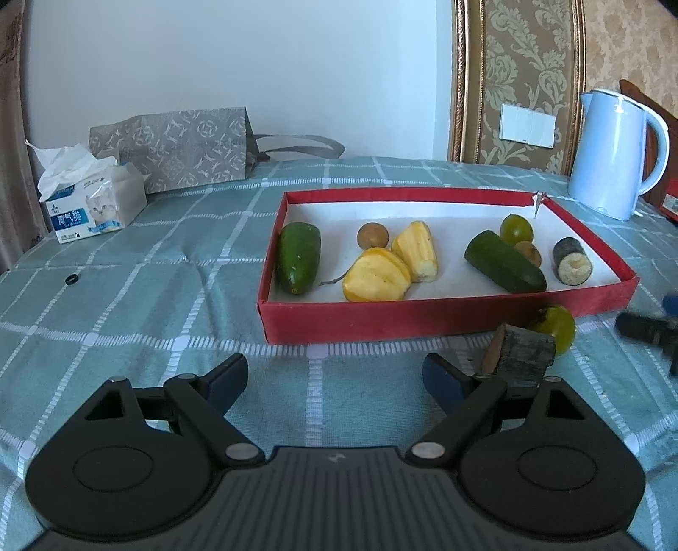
How big is the depth gap between the brown round fruit @ 529,253 and the red tray @ 423,316?

0.056 metres

is the camera less than 0.5 metres away from the tissue pack @ 91,206

yes

Which is nearer to us in this shot, the grey bag @ 173,146 or point 145,65?

the grey bag @ 173,146

Let me know the depth of the green-yellow fruit @ 559,328.

0.157 metres

